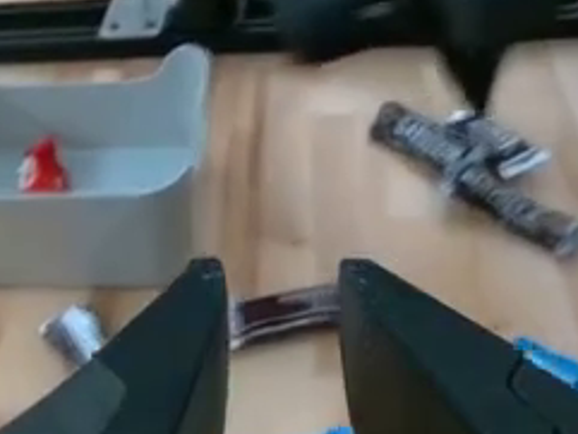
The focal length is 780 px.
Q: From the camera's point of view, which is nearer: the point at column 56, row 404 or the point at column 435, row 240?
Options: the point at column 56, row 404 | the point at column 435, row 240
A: the point at column 56, row 404
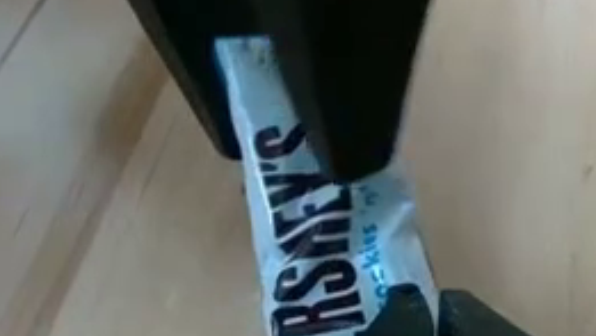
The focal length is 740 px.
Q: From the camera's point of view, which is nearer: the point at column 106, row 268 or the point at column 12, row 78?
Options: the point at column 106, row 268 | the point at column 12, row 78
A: the point at column 106, row 268
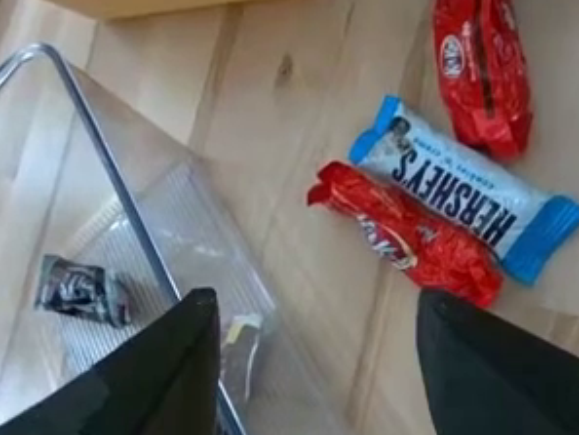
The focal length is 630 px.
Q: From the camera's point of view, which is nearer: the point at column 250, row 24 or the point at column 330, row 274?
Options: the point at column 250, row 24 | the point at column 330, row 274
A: the point at column 330, row 274
